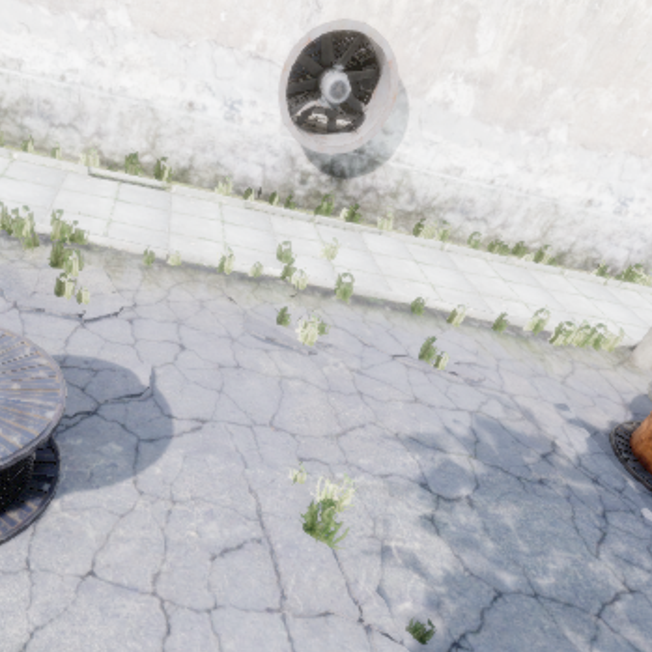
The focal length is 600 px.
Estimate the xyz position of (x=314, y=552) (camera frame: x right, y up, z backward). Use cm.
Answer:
(-11, -205, -522)

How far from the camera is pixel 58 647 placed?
3707 millimetres

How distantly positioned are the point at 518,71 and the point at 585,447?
795cm

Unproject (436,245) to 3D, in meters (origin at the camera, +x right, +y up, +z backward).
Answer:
(2.28, 1.64, -13.88)

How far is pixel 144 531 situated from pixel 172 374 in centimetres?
241

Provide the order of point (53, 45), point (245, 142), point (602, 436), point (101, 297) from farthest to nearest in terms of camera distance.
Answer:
point (245, 142) > point (53, 45) > point (602, 436) > point (101, 297)

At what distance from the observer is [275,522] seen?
17.6 ft

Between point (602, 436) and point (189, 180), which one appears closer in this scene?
point (602, 436)

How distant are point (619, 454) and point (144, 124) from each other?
1003 centimetres

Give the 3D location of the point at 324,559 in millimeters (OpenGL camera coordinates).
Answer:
(-24, -2105, -5179)

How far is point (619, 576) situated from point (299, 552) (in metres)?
3.50

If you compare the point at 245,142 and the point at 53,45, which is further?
the point at 245,142

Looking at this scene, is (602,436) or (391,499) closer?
(391,499)

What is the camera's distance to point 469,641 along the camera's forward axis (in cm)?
499

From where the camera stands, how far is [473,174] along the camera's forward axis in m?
14.0

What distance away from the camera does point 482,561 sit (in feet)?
19.3

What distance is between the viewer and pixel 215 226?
11218mm

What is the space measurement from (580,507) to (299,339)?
4043mm

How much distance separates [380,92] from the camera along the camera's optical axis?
41.5 ft

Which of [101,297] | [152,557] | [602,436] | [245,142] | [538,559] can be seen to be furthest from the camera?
[245,142]

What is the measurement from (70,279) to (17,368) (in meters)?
3.22

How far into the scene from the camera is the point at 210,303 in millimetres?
8659

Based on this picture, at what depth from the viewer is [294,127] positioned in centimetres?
1203
